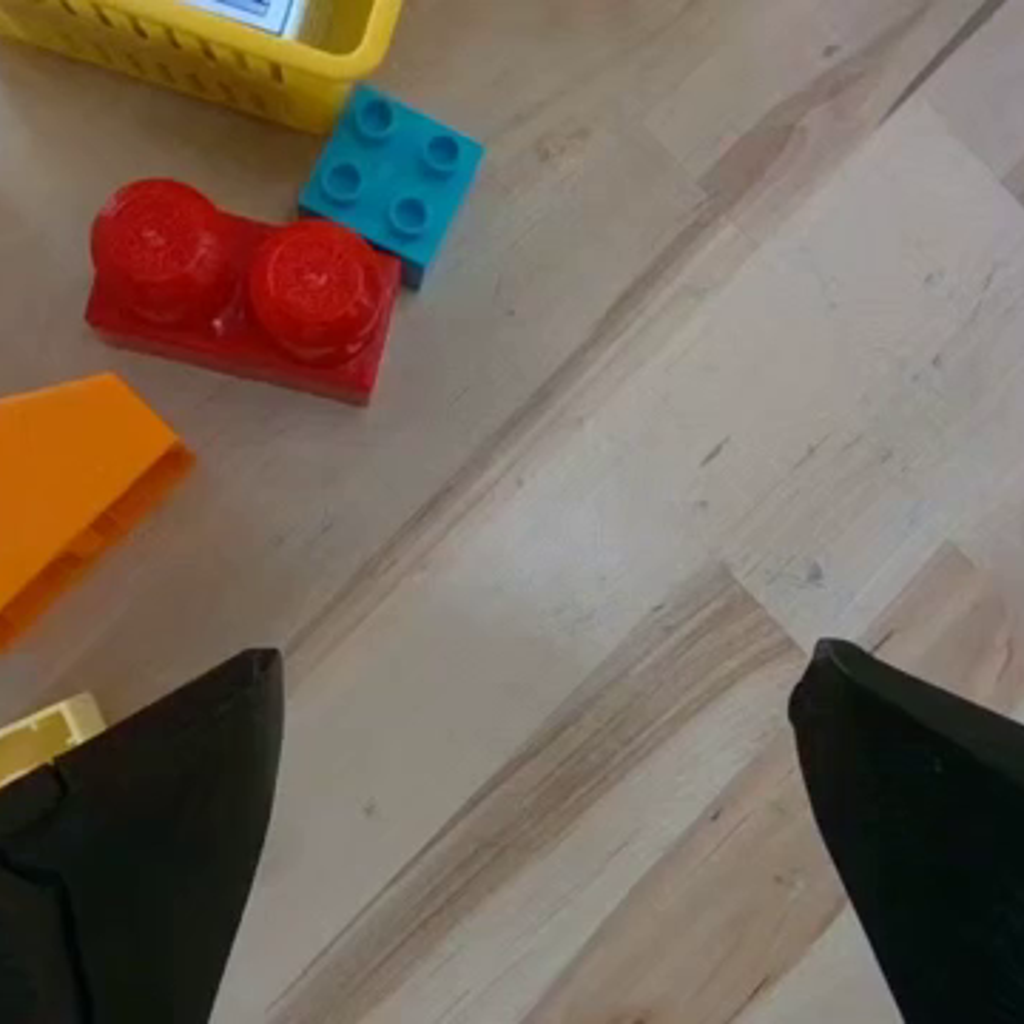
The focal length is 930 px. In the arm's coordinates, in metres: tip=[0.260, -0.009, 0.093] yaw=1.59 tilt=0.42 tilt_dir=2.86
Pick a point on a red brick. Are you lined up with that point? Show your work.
Red brick: pixel (243, 291)
Spot straight below the gripper: (440, 625)
Offset right in the image ~ -0.044 m
Offset up in the image ~ 0.069 m
Image right, in the arm's axes = (cos(yaw), sin(yaw)) = (cos(1.59), sin(1.59)) = (-0.019, 1.000)
Image up, in the arm's axes = (-sin(yaw), cos(yaw)) = (-1.000, -0.019)
Move = offset right * image right + offset up * image up = -0.044 * (-0.019, 1.000) + 0.069 * (-1.000, -0.019) = (-0.068, -0.045) m
Target = tip + move = (0.260, -0.009) + (-0.068, -0.045) = (0.192, -0.054) m
Distance to move = sqrt((-0.068)**2 + (-0.045)**2) = 0.082 m
Lined up (within 0.02 m)? 0.082 >= 0.02, so no
